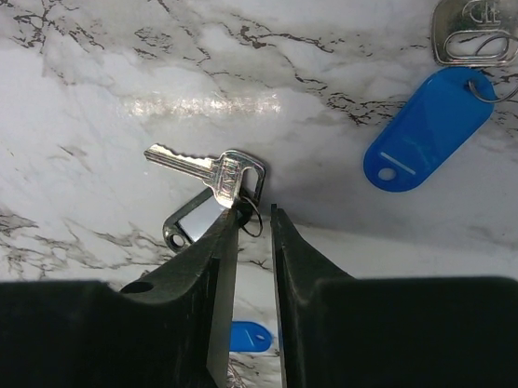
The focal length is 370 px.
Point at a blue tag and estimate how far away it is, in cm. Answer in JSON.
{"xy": [443, 113], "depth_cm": 11.2}
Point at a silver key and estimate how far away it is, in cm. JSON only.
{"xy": [486, 6], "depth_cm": 9.8}
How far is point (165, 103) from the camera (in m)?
0.141
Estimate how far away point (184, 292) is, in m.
0.068
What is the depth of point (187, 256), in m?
0.096
